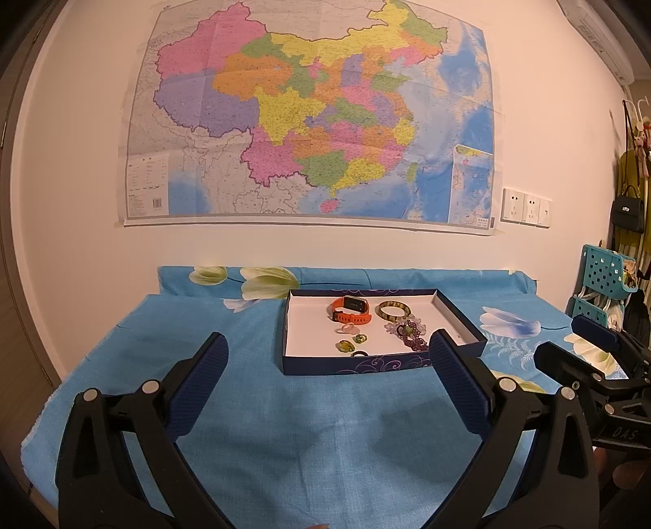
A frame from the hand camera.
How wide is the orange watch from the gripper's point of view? roughly 2.7 inches
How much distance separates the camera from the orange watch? 17.4 inches from the camera.
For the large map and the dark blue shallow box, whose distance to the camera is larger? I think the large map.
